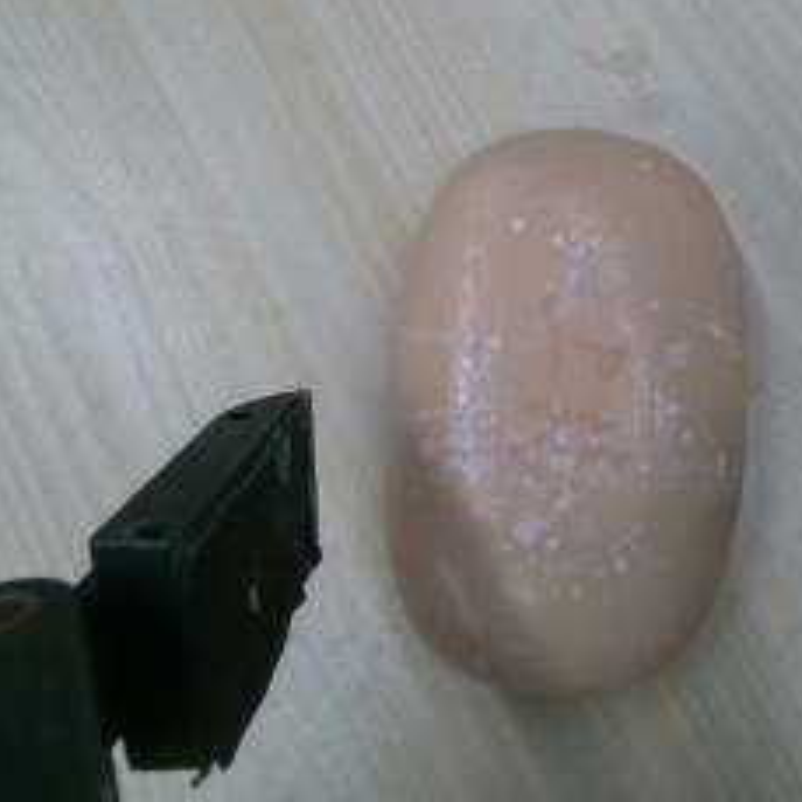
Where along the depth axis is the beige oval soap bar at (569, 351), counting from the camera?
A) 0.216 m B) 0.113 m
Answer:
B
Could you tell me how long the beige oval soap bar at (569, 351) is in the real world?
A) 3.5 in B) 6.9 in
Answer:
A
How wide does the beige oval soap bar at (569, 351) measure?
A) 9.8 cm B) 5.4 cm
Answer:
B
